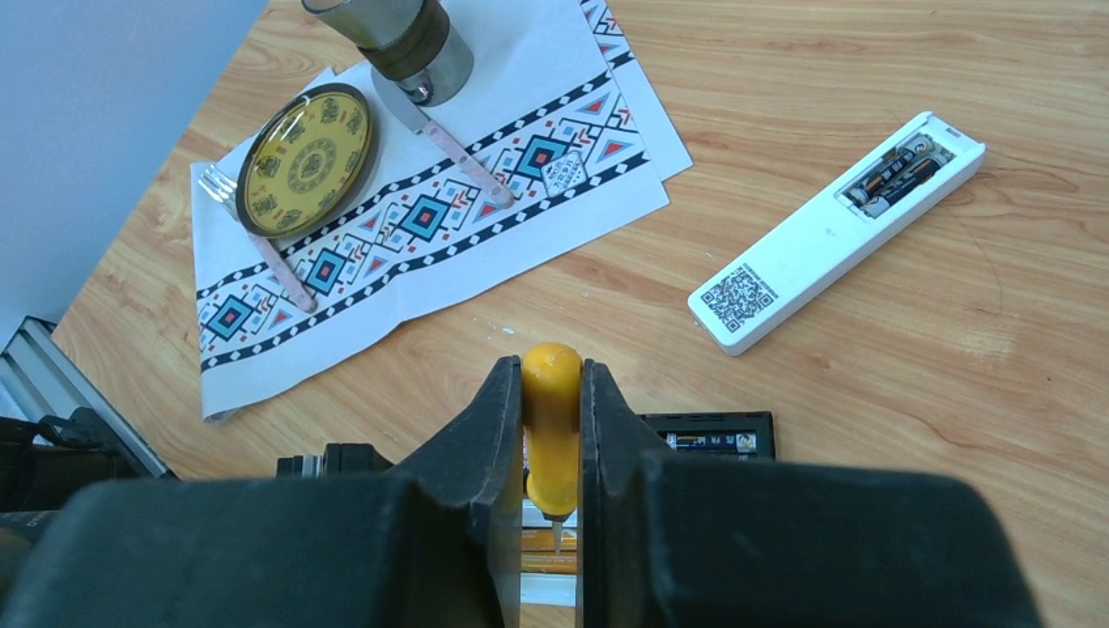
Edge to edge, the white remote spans 0.04 m.
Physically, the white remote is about 0.15 m in length.
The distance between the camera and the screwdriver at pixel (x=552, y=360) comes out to 0.14 m.
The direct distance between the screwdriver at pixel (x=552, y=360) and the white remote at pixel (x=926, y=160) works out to 0.23 m.
